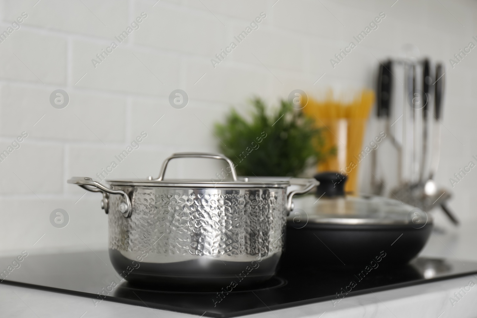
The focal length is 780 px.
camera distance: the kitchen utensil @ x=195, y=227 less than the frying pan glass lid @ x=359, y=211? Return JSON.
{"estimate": true}
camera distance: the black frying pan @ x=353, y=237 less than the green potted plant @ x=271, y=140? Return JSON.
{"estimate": true}
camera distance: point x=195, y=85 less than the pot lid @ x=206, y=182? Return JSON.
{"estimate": false}
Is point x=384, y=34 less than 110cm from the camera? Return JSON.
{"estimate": false}
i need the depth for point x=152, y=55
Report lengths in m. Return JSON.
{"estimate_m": 1.57}
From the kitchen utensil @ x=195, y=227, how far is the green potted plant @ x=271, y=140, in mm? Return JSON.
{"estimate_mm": 684}
